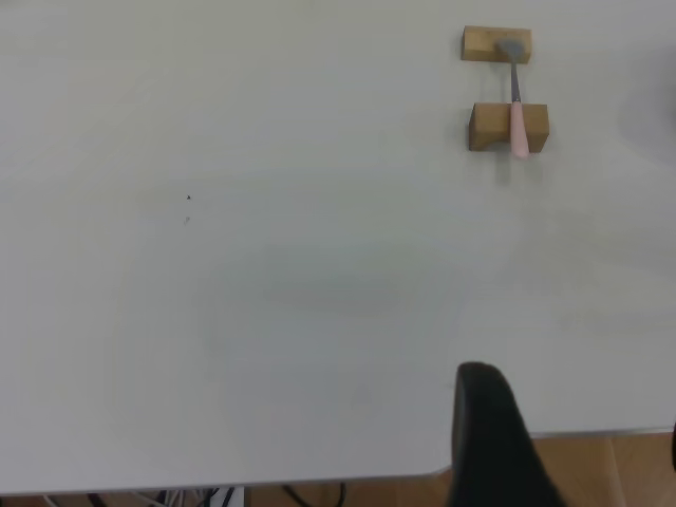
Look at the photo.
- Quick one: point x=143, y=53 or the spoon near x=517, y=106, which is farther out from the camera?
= point x=143, y=53
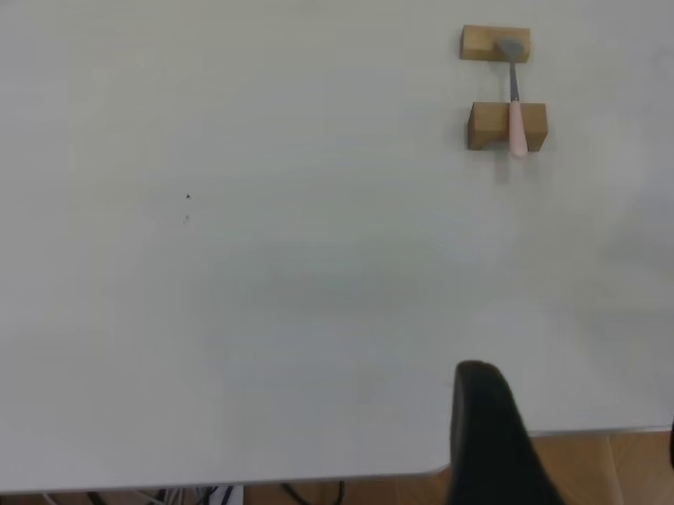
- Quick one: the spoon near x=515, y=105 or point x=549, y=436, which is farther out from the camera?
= spoon near x=515, y=105
